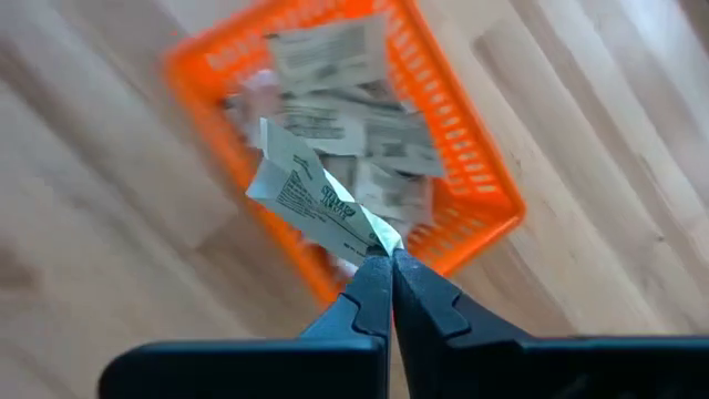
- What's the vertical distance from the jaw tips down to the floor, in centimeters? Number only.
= 11.7
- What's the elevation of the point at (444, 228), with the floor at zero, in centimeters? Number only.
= 2.7
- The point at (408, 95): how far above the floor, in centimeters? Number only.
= 2.2
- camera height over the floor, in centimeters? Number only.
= 22.0
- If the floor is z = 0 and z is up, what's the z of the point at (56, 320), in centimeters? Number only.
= 0.0
